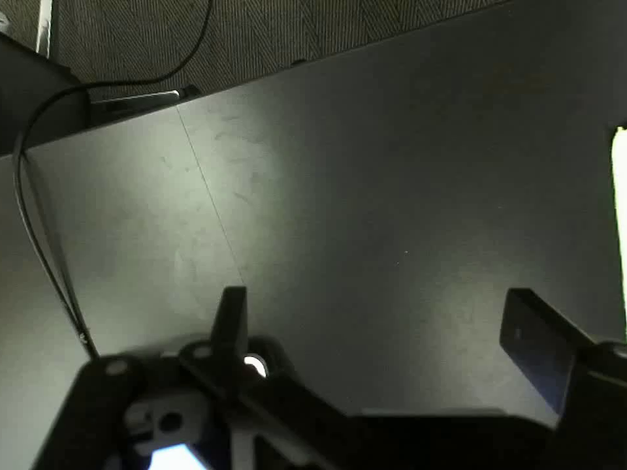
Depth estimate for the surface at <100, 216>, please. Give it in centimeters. 59.6 centimeters
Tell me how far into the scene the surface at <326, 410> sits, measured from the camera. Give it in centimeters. 8.8 centimeters
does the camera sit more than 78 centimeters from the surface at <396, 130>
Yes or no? No
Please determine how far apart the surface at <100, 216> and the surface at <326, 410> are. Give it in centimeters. 57.9 centimeters
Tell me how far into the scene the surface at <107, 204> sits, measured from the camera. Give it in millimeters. 585 millimeters
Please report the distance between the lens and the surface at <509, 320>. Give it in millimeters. 160 millimeters
